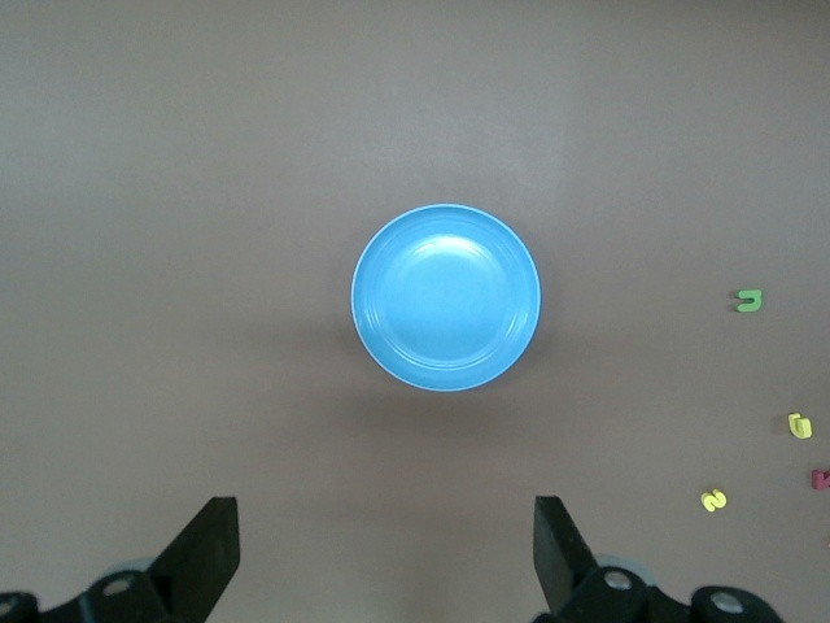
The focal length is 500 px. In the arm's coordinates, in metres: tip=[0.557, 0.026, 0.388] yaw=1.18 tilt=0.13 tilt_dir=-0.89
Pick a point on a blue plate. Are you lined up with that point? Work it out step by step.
Blue plate: at (446, 297)
Going straight down, the gripper lands at: (431, 303)
Offset right in the picture: about 0.017 m
Offset up in the picture: about 0.006 m
Picture right, in the arm's axes = (cos(yaw), sin(yaw)) = (cos(1.18), sin(1.18)) = (0.381, 0.925)
Picture up, in the arm's axes = (-sin(yaw), cos(yaw)) = (-0.925, 0.381)
Move = offset right * picture right + offset up * picture up = 0.017 * (0.381, 0.925) + 0.006 * (-0.925, 0.381) = (0.001, 0.018) m
Goal = tip + move = (0.557, 0.026) + (0.001, 0.018) = (0.558, 0.044) m
Distance to move = sqrt(0.001^2 + 0.018^2) = 0.018 m
Lined up (within 0.02 m)? 0.018 < 0.02, so yes
